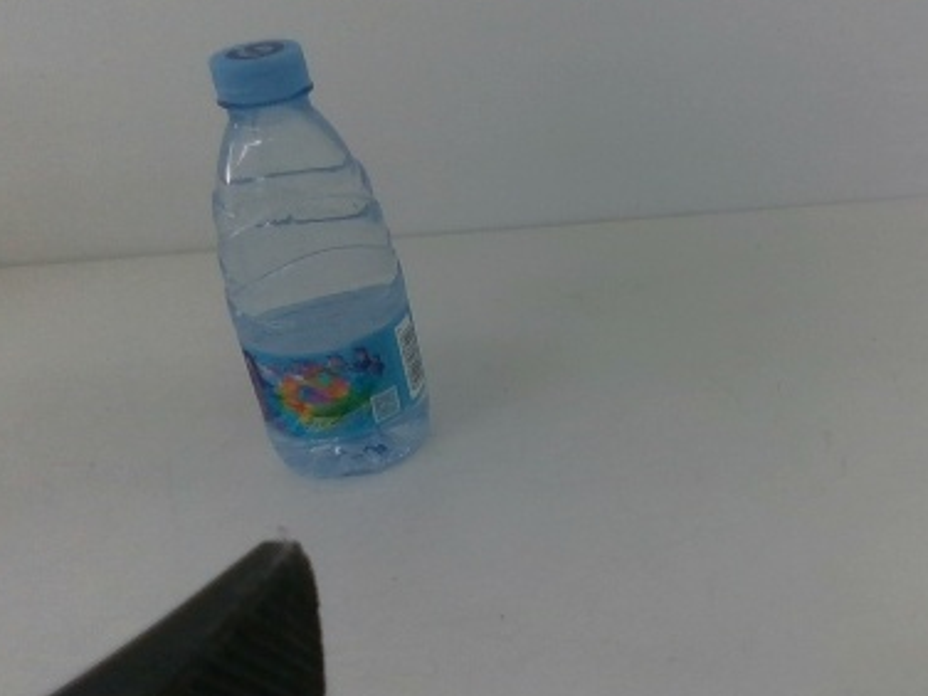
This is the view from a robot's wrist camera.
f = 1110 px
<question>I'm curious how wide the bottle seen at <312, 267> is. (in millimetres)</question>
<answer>62 mm</answer>
